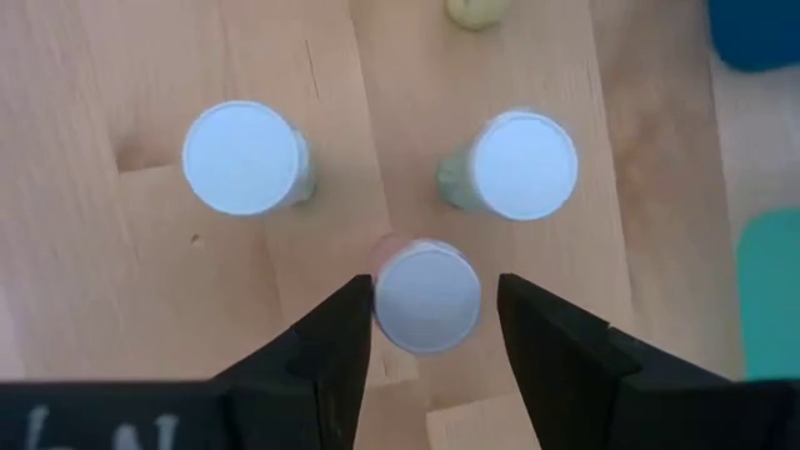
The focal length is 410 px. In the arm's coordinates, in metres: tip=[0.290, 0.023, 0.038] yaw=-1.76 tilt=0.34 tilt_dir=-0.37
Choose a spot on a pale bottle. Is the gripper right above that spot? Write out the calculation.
Pale bottle: pixel (428, 295)
Going straight down, the gripper lands at: (438, 294)
Gap right in the picture ≈ -0.005 m
Gap up in the picture ≈ 0.003 m
Picture right, in the arm's axes = (cos(yaw), sin(yaw)) = (cos(-1.76), sin(-1.76)) = (-0.188, -0.982)
Picture up, in the arm's axes = (-sin(yaw), cos(yaw)) = (0.982, -0.188)
Move = gap right × picture right + gap up × picture up = -0.005 × (-0.188, -0.982) + 0.003 × (0.982, -0.188) = (0.004, 0.004) m
Target = tip + move = (0.290, 0.023) + (0.004, 0.004) = (0.294, 0.027) m
Length of the move = √(0.004² + 0.004²) = 0.006 m
Lined up (within 0.02 m)? 0.006 < 0.02, so yes
